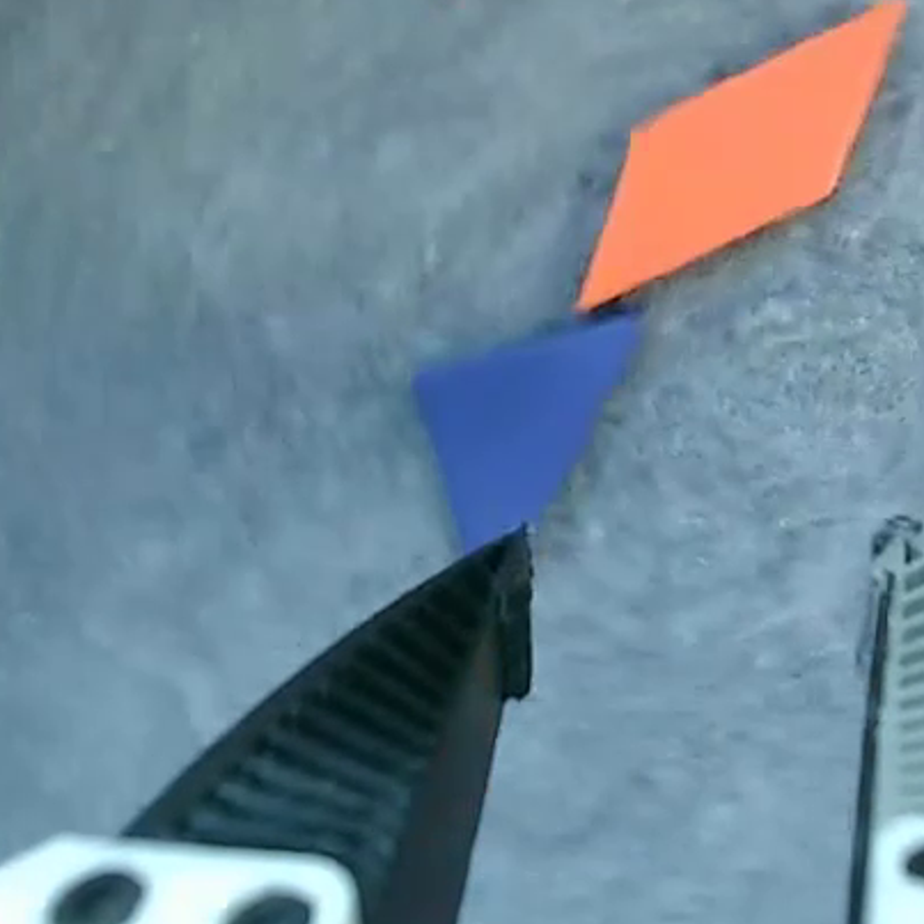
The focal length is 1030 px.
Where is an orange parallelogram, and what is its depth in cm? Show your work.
Position in the image: (744, 154)
Opposite edges: (707, 89), (772, 220)
Apparent size = √((772 - 707)² + (220 - 89)²) = 146 px
Actual size ≈ 2.5 cm
Distance from the camera = focal length · actual size / apparent size = 1030 · 2.5 / 146 = 17.6 cm
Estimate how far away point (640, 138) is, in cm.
18.0
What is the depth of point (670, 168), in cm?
17.9
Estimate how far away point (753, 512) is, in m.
0.20
